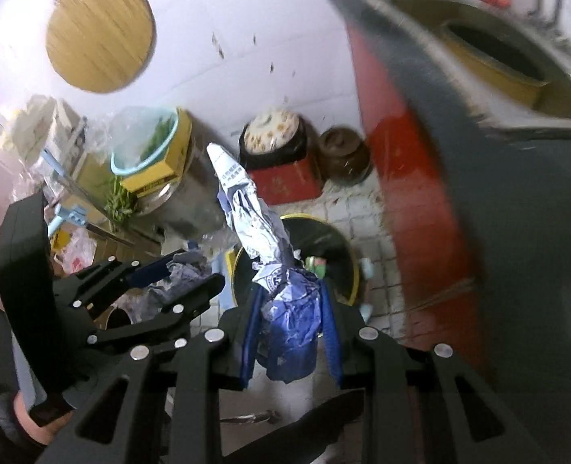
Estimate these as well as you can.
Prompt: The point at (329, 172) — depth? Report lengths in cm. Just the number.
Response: 96.3

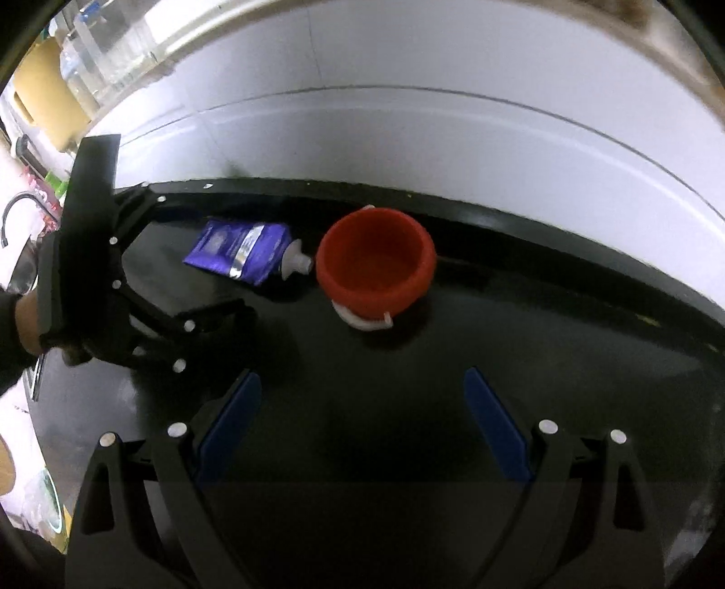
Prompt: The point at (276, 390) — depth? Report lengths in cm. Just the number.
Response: 17.6

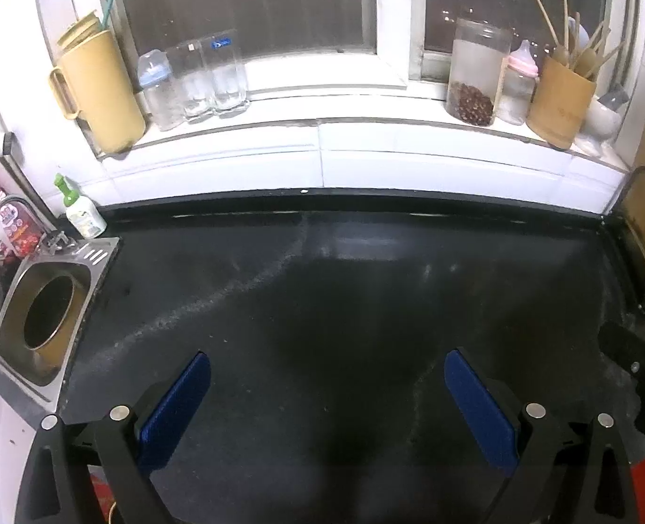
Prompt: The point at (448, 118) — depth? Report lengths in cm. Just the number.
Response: 36.9

